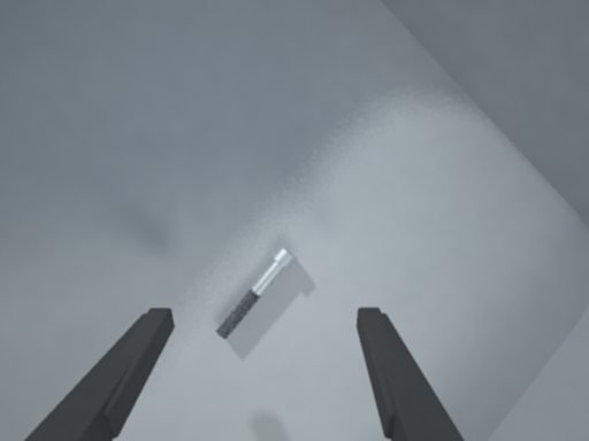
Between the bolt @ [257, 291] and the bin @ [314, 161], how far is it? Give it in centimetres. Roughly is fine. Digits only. 6
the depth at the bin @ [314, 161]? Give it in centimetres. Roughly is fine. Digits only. 14
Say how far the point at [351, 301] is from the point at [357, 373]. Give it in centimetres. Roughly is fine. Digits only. 3
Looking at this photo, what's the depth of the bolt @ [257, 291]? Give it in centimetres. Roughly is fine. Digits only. 12
